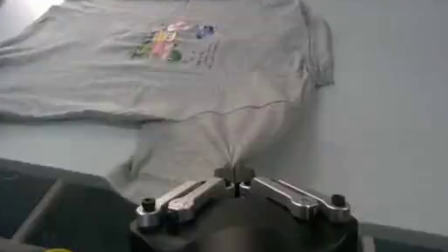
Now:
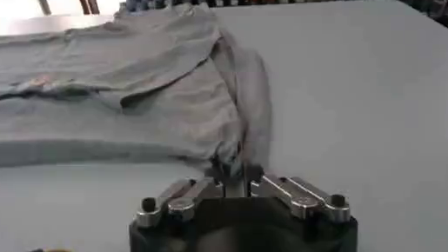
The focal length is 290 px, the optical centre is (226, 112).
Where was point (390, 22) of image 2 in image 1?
[442, 11]
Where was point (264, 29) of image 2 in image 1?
[332, 7]
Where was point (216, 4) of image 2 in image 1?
out of view
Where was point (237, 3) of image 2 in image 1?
out of view
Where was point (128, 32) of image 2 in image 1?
out of view
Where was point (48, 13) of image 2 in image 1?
out of view
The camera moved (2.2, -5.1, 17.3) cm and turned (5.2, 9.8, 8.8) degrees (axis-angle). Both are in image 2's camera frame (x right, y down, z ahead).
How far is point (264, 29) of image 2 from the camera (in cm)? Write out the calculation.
In image 1: (332, 7)
Lens distortion: small
With the camera's turn undone = (332, 7) rotated by (-5.2, -9.8, -8.8) degrees = (263, 29)
Shift in x = 263 - 264 = -1 px, too small to triangulate
Depth by eye ~ 47.6 cm
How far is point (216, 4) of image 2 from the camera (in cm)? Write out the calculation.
In image 1: out of view, so can't triangulate
Depth by eye ~ 127.1 cm
